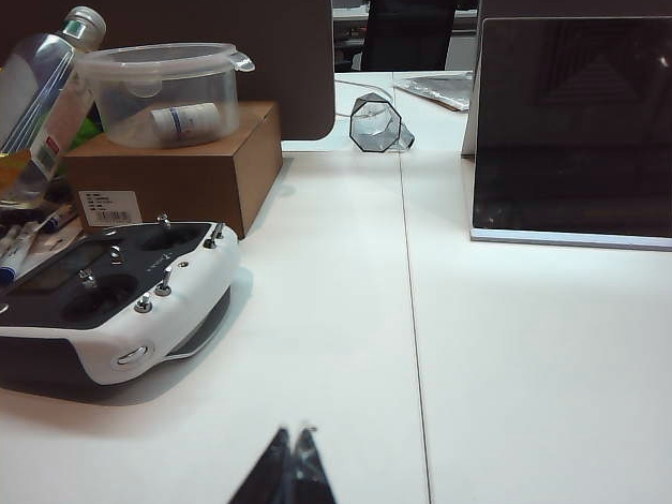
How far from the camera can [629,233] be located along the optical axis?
47.9 centimetres

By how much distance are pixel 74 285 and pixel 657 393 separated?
400 mm

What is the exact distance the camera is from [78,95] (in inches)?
20.37

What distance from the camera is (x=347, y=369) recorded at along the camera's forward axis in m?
0.342

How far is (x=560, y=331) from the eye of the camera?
36.8 centimetres

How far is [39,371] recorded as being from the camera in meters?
0.310

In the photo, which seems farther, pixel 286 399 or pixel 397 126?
pixel 397 126

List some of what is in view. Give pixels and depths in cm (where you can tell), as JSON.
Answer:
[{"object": "clear plastic tub", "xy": [167, 91]}, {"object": "mirror", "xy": [575, 129]}, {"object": "water bottle", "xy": [39, 102]}, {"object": "brown cardboard box", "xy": [183, 172], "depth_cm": 47.9}]

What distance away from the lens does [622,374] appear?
1.076 feet

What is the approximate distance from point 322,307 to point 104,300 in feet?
0.538

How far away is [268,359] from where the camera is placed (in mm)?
354

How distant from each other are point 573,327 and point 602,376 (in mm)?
52

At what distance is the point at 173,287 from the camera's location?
1.097 feet

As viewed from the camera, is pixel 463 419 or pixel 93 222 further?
pixel 93 222

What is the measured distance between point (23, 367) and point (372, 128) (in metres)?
0.591

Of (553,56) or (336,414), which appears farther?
(553,56)

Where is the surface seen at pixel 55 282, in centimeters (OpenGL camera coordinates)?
(-20.2, -2.2, -35.3)

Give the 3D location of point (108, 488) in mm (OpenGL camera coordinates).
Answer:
(-126, -131, -271)
